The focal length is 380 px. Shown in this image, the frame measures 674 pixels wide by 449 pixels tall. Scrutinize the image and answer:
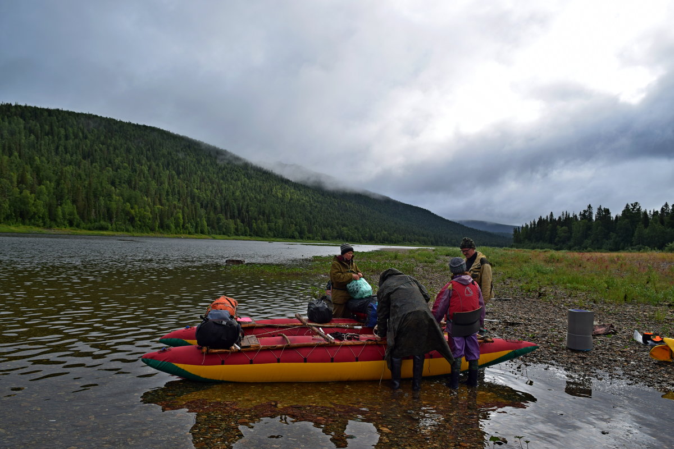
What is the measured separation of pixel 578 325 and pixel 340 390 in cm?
729

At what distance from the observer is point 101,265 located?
107 feet

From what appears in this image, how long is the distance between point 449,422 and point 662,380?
19.5 ft

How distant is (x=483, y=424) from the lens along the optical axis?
24.1 feet

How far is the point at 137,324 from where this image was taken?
14.2m

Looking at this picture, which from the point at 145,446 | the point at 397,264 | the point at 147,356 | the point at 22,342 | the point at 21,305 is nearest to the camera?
the point at 145,446

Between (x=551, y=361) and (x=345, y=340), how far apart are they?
19.8 feet

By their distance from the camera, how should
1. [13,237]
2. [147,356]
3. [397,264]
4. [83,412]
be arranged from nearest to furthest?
[83,412] < [147,356] < [397,264] < [13,237]

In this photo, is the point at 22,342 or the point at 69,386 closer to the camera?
the point at 69,386

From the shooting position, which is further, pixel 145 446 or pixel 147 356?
pixel 147 356

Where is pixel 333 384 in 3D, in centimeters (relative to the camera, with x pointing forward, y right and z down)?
(941, -9, 398)

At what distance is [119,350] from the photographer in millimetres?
11211

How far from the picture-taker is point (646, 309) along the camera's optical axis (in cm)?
1670

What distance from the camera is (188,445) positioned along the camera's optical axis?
246 inches

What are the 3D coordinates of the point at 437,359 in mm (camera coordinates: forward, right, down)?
(9734, 2574, 3467)

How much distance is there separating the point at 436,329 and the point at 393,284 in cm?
144

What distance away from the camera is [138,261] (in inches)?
1507

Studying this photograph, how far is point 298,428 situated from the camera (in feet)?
23.0

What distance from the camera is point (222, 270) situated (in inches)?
1375

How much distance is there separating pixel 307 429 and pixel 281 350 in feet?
8.90

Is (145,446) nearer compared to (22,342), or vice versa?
(145,446)

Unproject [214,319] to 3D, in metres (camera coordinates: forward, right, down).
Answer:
(9.68, -3.13, 2.43)

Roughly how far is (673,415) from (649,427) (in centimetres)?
98
